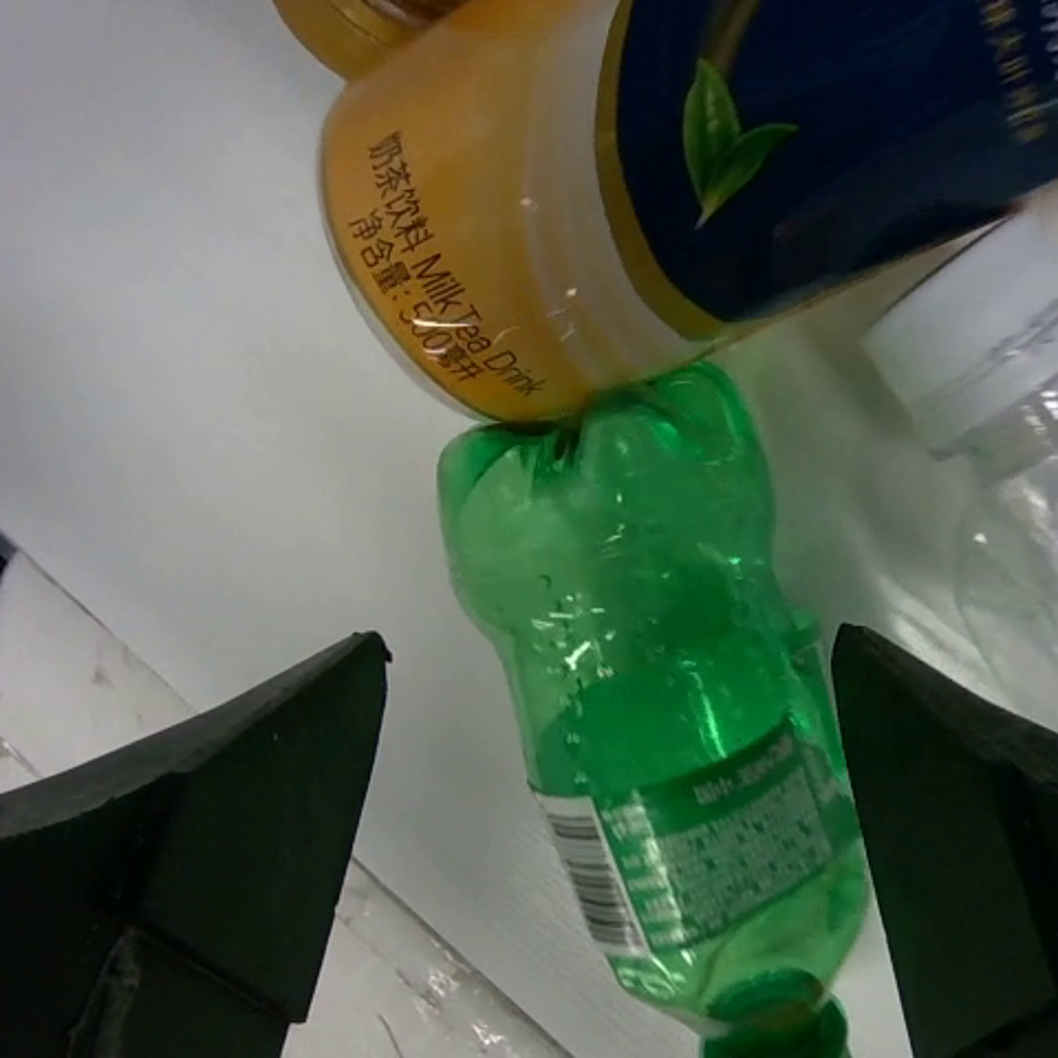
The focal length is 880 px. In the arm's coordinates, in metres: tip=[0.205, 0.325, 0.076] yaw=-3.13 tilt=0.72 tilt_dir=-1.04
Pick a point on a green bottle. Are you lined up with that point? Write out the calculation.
Green bottle: at (668, 772)
Spot straight below the gripper: (608, 647)
Error right in the image ≈ 0.018 m
Error up in the image ≈ -0.010 m
Image right, in the arm's axes = (cos(yaw), sin(yaw)) = (cos(-3.13), sin(-3.13)) = (-1.000, -0.012)
Image up, in the arm's axes = (-sin(yaw), cos(yaw)) = (0.012, -1.000)
Move = error right * image right + error up * image up = 0.018 * (-1.000, -0.012) + (-0.010) * (0.012, -1.000) = (-0.018, 0.010) m
Target = tip + move = (0.205, 0.325) + (-0.018, 0.010) = (0.187, 0.335) m
Distance to move = sqrt((-0.018)^2 + 0.010^2) = 0.021 m
Lined up (within 0.02 m)? 0.021 >= 0.02, so no
